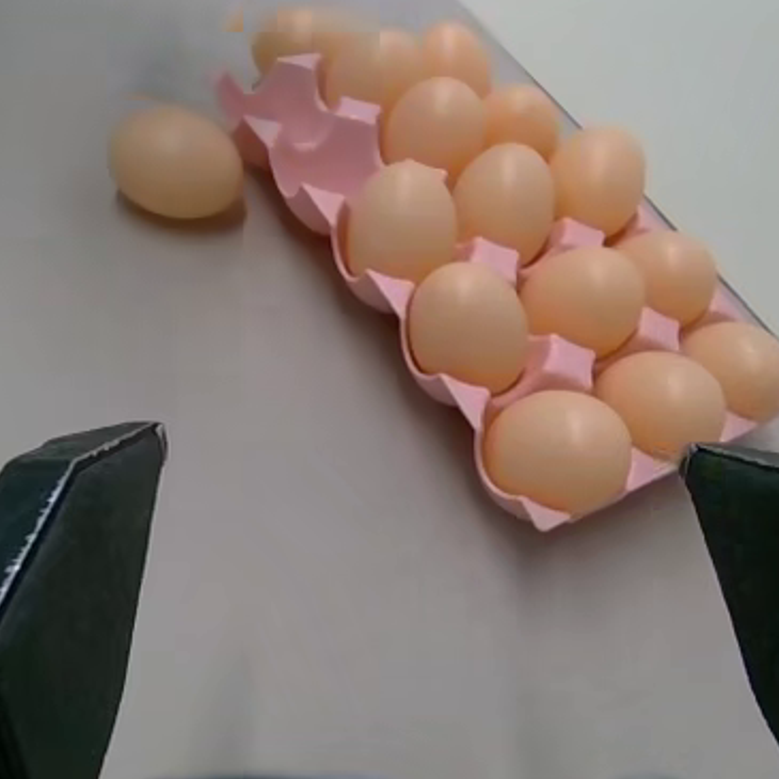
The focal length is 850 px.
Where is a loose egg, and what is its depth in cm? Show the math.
Position in the image: (180, 163)
Endpoints: (109, 164), (242, 164)
Size in the image = 242 − 109 = 133 px
Real size ≈ 4.8 cm
Distance = focal length × real size / size in the image = 850 × 4.8 / 133 = 30.7 cm
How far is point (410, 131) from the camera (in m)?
0.319
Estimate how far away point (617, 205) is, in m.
0.327
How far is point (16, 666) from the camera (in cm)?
6.0
